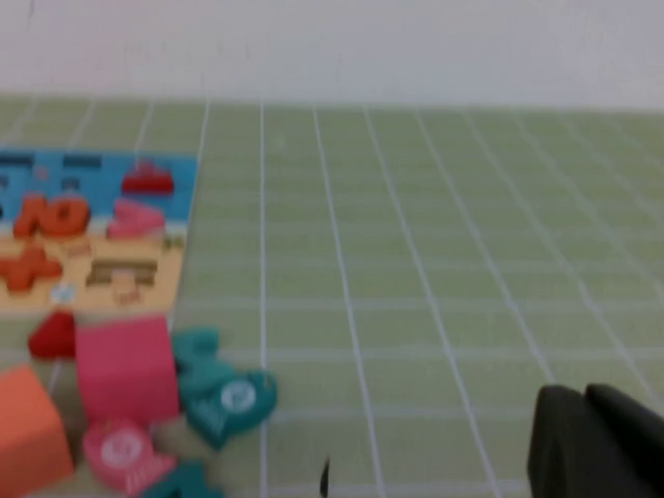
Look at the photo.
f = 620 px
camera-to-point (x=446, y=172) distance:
16 inches.
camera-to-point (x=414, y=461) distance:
9 inches.
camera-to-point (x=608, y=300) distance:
12 inches.
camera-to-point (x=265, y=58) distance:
19 inches.
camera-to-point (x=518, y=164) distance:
17 inches.
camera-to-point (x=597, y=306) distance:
12 inches.
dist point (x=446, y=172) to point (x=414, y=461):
9 inches.
